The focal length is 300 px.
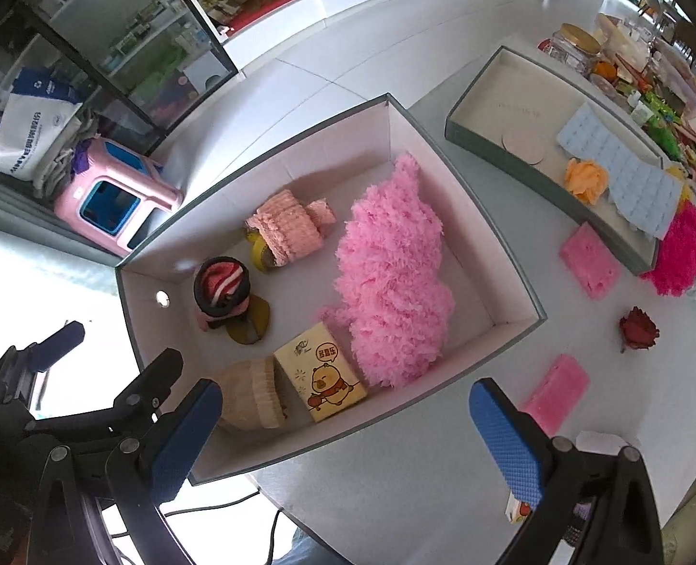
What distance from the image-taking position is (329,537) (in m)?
0.22

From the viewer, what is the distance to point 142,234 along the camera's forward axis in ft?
3.31

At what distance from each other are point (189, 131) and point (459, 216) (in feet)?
4.46

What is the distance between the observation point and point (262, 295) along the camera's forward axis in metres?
0.28

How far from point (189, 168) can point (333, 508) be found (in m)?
1.24

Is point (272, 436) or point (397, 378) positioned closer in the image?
point (397, 378)

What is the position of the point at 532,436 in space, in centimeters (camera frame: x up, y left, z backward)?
(-4.6, -5.6, -6.8)

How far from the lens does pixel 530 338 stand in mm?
233

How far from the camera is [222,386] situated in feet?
0.70

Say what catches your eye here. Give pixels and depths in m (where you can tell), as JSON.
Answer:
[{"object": "orange flower", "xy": [585, 178], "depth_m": 0.214}, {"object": "yellow tissue pack", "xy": [321, 370], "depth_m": 0.233}, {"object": "shallow tray", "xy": [467, 129], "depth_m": 0.249}, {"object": "red striped hat", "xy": [222, 286], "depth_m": 0.239}, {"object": "pink knitted hat", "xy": [284, 226], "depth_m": 0.229}, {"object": "large open box", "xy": [516, 325]}]

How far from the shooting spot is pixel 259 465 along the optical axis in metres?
0.16

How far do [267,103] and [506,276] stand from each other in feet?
3.98

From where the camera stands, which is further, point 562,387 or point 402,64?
point 402,64

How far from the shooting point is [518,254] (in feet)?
0.82

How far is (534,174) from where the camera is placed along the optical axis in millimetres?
236

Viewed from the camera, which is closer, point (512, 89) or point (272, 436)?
point (272, 436)

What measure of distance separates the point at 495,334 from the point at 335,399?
0.14 meters

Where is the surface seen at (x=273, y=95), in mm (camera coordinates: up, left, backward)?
(794, 311, -1040)
